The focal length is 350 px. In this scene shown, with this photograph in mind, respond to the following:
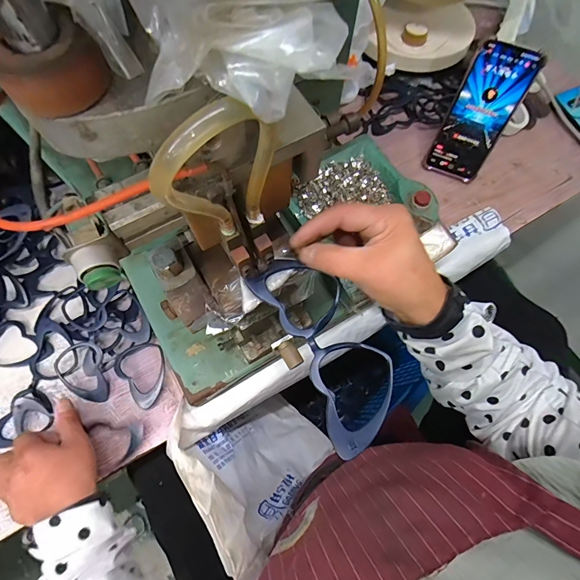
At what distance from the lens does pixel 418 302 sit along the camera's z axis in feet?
0.797

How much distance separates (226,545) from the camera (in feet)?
1.092

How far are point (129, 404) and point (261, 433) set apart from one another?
263mm

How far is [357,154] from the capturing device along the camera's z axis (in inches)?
18.11

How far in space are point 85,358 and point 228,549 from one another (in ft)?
0.876

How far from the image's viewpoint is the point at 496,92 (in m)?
0.446

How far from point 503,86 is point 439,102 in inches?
5.17

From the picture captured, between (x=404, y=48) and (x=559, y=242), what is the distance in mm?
810

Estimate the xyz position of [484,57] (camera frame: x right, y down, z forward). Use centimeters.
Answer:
(23.8, -28.5, 42.6)

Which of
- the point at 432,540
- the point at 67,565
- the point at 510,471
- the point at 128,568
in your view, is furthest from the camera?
the point at 128,568

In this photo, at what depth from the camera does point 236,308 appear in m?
0.269

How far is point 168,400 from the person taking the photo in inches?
16.45

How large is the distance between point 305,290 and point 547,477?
0.696ft

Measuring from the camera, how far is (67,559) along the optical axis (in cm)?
29.5

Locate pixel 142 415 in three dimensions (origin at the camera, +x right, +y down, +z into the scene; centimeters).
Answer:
(-17.2, 14.7, 41.0)

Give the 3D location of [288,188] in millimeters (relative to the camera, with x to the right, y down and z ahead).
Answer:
(-1, -67, 228)

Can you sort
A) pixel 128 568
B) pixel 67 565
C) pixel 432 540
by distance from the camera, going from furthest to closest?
pixel 128 568 → pixel 67 565 → pixel 432 540

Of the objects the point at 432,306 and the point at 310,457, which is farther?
the point at 310,457

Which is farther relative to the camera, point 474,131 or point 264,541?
point 474,131

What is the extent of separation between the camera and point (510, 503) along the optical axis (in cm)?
22.8

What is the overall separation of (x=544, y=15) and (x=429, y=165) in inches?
24.59

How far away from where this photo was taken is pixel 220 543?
333 millimetres

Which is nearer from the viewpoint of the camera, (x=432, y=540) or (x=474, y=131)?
(x=432, y=540)
